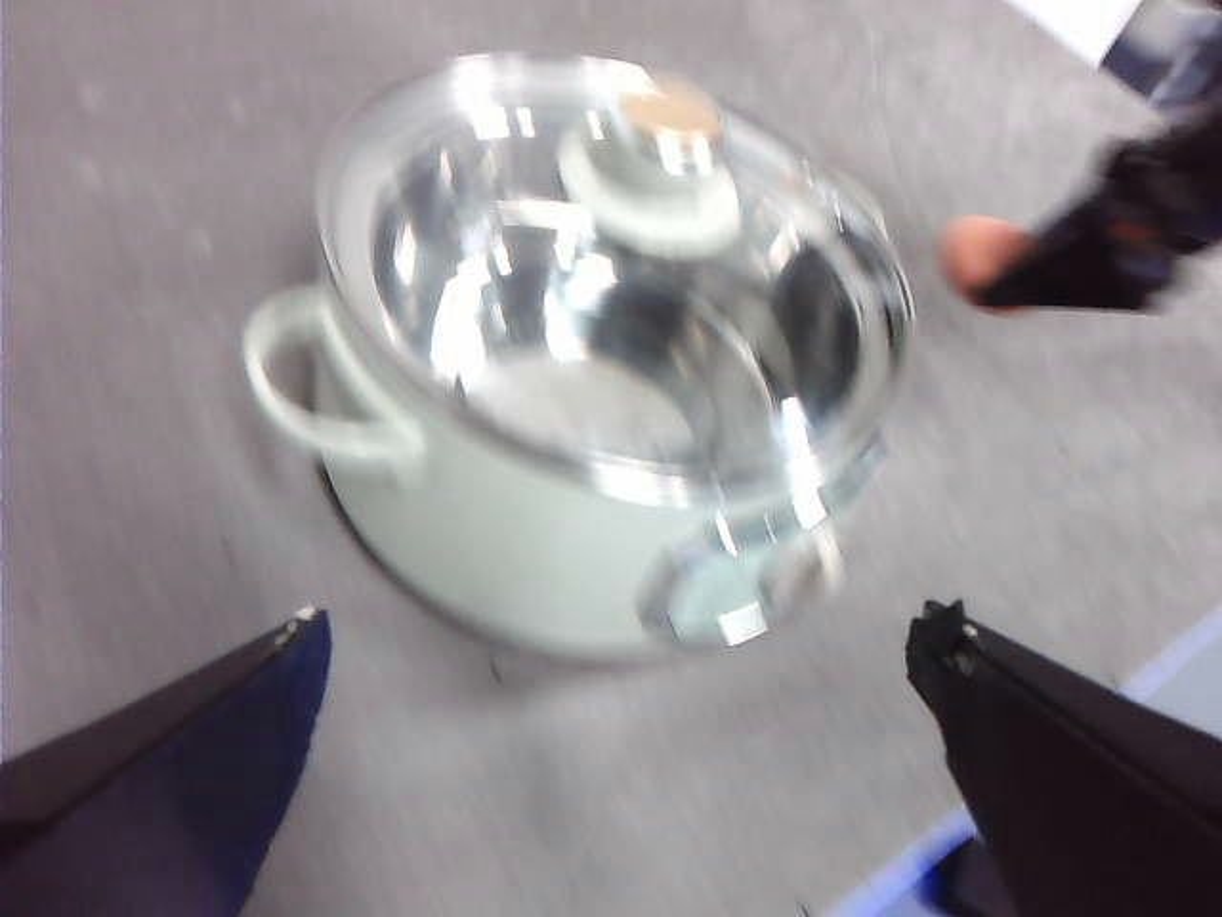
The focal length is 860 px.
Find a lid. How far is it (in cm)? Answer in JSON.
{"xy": [608, 333], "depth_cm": 46.8}
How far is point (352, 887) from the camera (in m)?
0.309
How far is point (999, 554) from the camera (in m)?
0.485
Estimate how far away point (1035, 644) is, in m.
0.454
